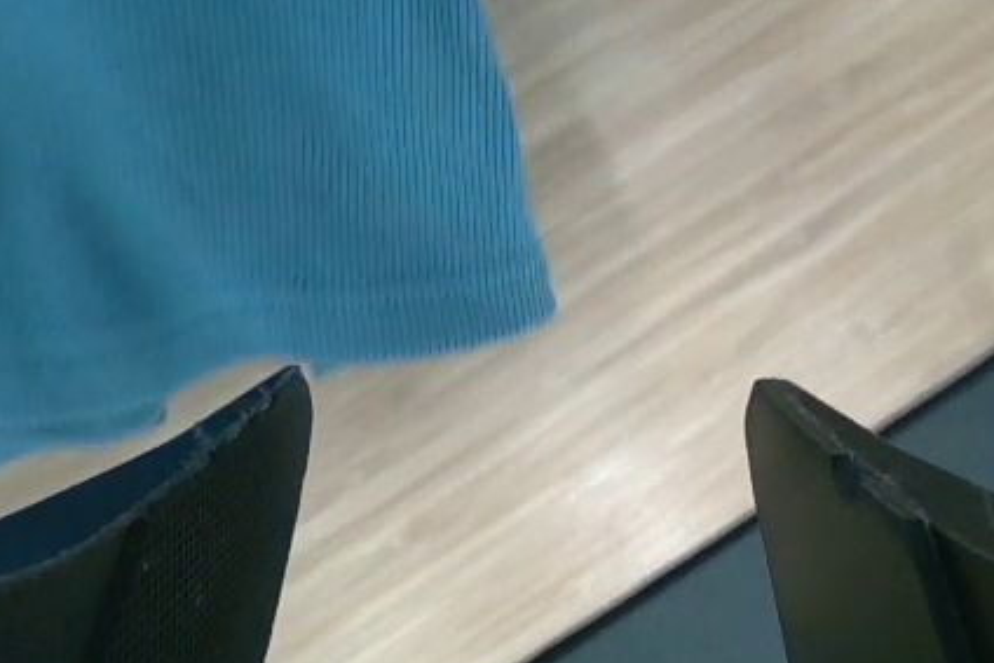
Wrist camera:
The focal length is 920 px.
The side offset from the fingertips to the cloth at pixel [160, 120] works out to 0.059 metres left.
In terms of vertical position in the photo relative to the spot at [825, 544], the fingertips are further up.
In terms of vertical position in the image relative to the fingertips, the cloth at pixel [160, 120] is further up.
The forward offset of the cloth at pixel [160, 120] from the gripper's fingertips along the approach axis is 0.032 metres.
